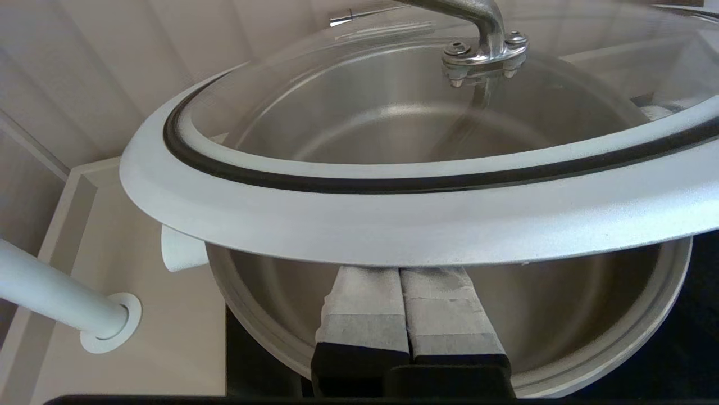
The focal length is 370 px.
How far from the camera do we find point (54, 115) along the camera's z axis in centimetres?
41.6

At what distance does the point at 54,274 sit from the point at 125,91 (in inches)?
9.08

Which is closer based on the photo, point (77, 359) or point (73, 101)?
point (77, 359)

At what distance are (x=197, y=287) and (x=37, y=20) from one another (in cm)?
29.7

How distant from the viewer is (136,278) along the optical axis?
36.6 cm

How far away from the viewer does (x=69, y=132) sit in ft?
1.431

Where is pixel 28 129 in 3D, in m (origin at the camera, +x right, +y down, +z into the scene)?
(-0.379, -0.096, 0.422)

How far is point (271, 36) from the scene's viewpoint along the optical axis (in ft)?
1.319

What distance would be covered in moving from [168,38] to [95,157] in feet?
0.647

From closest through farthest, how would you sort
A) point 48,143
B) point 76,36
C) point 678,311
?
point 678,311
point 76,36
point 48,143

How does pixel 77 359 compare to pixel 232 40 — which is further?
pixel 232 40

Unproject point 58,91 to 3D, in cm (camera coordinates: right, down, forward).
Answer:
(-32.7, -13.2, 39.8)

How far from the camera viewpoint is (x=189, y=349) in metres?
0.310

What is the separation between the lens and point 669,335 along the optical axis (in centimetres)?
28.9

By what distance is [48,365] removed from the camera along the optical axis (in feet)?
1.027

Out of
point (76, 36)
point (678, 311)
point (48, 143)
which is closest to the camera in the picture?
point (678, 311)

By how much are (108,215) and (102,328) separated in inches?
6.24

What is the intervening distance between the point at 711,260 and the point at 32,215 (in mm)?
692

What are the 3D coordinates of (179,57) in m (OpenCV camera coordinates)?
(-0.194, -0.169, 0.398)

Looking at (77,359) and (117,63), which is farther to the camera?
(117,63)

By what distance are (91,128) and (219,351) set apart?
0.326 meters

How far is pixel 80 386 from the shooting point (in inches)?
11.77

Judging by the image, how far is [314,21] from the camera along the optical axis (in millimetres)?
399
